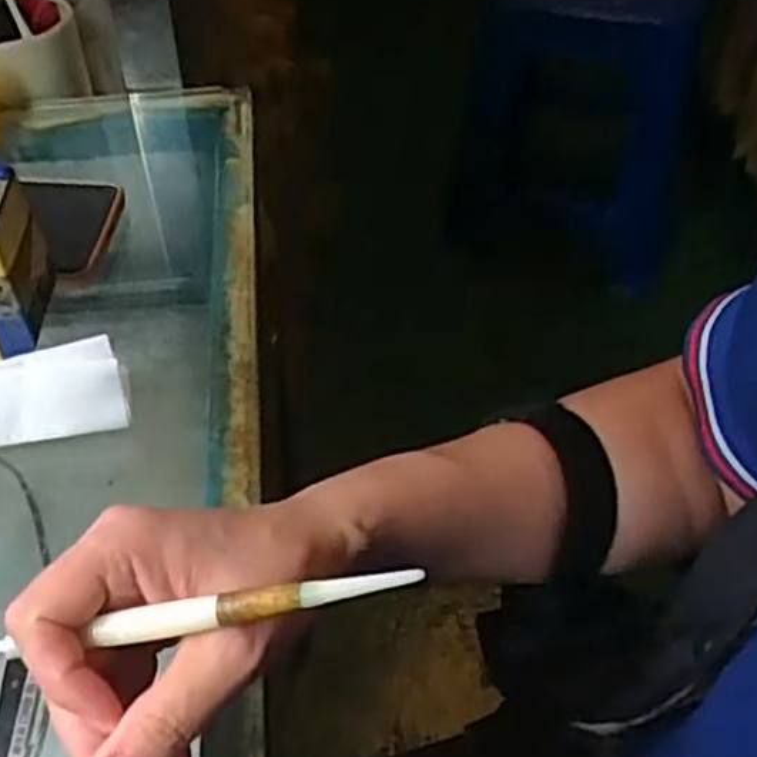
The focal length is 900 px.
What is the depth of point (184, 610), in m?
0.266
